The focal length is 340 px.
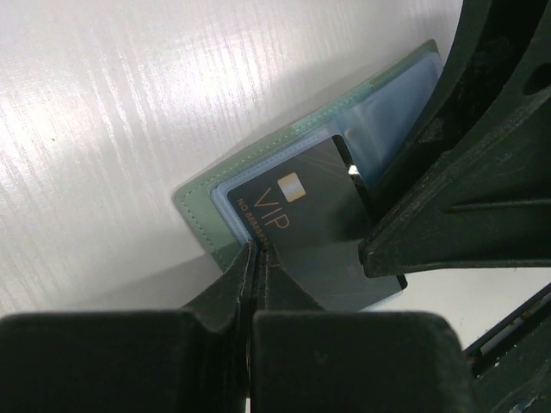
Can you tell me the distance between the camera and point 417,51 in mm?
179

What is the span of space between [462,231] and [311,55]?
0.10 meters

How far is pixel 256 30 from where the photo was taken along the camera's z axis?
14.4 centimetres

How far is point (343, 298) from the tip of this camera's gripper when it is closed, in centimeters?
4.8

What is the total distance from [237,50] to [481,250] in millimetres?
126

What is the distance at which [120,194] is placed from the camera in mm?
129

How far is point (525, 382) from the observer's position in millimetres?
289

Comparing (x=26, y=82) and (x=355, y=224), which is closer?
(x=26, y=82)

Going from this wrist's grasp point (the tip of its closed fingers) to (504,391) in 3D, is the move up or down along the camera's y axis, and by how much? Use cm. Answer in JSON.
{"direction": "down", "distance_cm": 13.2}

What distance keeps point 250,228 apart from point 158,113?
0.06m

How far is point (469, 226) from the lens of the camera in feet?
0.40

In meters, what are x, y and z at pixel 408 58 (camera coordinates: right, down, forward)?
(0.068, -0.079, 0.175)

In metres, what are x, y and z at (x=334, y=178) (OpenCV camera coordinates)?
(0.025, -0.014, 0.149)

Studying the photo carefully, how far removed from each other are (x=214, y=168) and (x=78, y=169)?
0.167 ft

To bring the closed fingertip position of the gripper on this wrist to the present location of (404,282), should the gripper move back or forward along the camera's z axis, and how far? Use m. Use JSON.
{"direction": "forward", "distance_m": 0.027}

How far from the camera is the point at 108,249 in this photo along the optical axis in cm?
13.0

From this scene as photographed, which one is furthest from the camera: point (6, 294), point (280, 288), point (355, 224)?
point (355, 224)

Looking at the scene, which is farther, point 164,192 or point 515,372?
point 515,372

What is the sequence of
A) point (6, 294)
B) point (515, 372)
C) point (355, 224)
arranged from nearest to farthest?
point (6, 294) → point (355, 224) → point (515, 372)

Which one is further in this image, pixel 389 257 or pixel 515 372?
pixel 515 372

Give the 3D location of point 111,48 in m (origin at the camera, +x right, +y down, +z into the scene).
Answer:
(-0.060, -0.059, 0.121)

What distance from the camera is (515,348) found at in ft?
0.91

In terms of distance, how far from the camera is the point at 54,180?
11.9cm

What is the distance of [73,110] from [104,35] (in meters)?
0.03

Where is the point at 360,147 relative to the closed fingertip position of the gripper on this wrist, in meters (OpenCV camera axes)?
(0.045, -0.048, 0.007)

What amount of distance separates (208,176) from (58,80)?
62mm

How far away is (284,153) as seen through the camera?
0.15 meters
